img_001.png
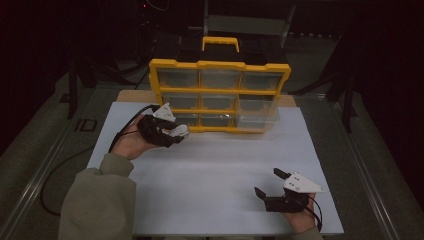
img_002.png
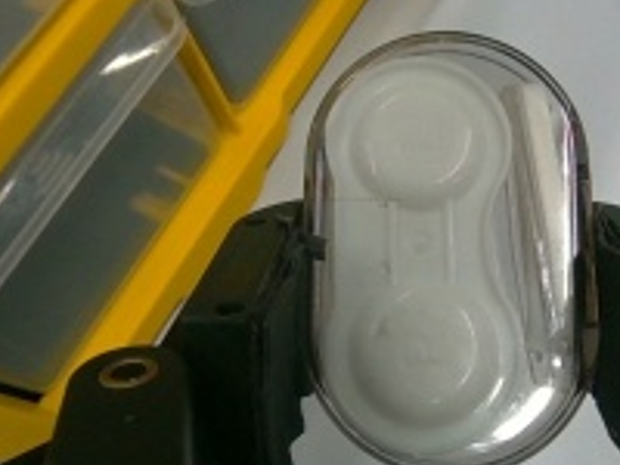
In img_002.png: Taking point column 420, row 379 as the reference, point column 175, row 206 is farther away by 18 cm.
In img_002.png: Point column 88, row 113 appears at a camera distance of 18 cm.
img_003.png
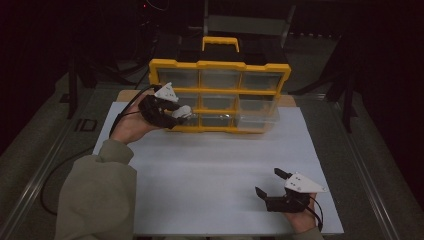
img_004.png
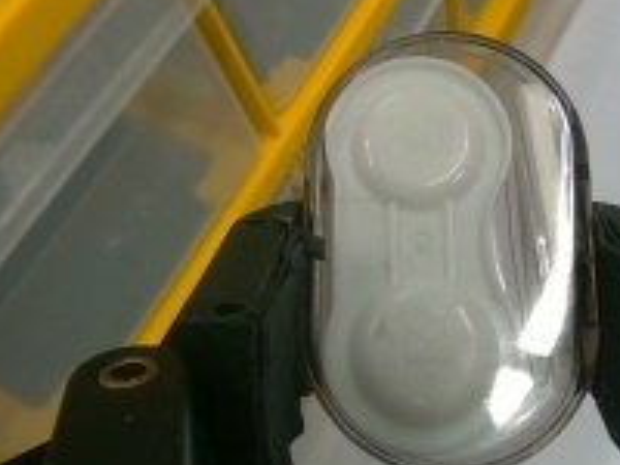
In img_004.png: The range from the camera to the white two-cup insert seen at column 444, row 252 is 8 cm.
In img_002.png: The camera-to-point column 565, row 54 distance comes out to 28 cm.
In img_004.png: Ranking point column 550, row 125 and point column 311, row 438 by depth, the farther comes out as point column 311, row 438.
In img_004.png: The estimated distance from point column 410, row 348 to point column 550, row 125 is 3 cm.
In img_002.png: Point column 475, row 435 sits 8 cm from the camera.
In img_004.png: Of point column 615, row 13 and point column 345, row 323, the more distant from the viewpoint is point column 615, row 13.
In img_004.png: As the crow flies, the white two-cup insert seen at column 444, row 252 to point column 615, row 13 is 33 cm.
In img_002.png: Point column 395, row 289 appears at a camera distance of 8 cm.
